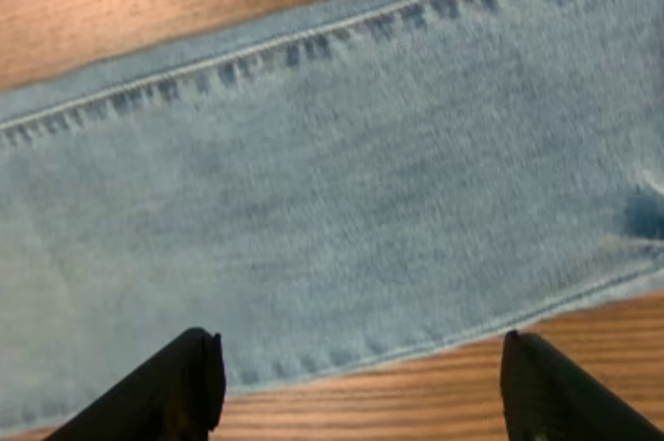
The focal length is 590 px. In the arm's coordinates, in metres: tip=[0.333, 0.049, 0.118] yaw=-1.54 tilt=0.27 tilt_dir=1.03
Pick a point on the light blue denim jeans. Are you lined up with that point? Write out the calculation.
Light blue denim jeans: pixel (422, 163)
Where the gripper would land: (444, 143)
Error right in the picture: about -0.007 m
Error up in the picture: about -0.008 m
Picture right, in the arm's axes = (cos(yaw), sin(yaw)) = (cos(-1.54), sin(-1.54)) = (0.031, -1.000)
Picture up, in the arm's axes = (-sin(yaw), cos(yaw)) = (1.000, 0.031)
Move = error right * picture right + error up * picture up = -0.007 * (0.031, -1.000) + (-0.008) * (1.000, 0.031) = (-0.008, 0.007) m
Target = tip + move = (0.333, 0.049) + (-0.008, 0.007) = (0.325, 0.056) m
Length of the move = sqrt((-0.008)^2 + 0.007^2) = 0.011 m
Lined up (within 0.02 m)? 0.011 < 0.02, so yes
